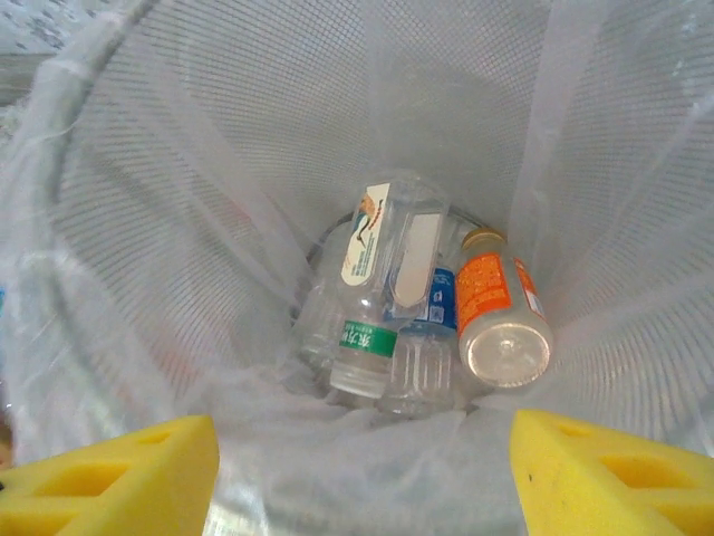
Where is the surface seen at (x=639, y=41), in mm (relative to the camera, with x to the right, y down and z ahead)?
(118, -95, 180)

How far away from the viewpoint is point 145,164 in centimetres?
19.5

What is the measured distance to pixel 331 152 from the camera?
0.29 metres

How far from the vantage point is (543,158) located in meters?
0.26

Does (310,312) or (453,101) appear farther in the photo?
(310,312)

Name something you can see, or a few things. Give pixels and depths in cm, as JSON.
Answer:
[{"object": "green-banded bottle", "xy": [373, 292], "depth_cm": 31.0}, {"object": "bin", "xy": [498, 307], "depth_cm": 26.7}, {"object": "blue-label bottle", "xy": [430, 335], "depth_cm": 34.1}]

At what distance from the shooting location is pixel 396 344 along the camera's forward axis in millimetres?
330

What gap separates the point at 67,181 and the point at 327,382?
22.3 cm

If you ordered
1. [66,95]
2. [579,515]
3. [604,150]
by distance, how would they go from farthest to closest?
[604,150] → [66,95] → [579,515]

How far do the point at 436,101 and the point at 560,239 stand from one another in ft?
0.39

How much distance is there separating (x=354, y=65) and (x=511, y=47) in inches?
3.27

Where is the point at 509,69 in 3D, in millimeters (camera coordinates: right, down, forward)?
(83, -109, 237)

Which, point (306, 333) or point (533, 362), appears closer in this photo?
point (533, 362)

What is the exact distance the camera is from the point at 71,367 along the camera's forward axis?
0.13 m

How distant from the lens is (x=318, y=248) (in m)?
0.41

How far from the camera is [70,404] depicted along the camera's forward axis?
0.13m

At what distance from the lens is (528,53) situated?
0.22 m

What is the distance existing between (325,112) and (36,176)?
15.2cm
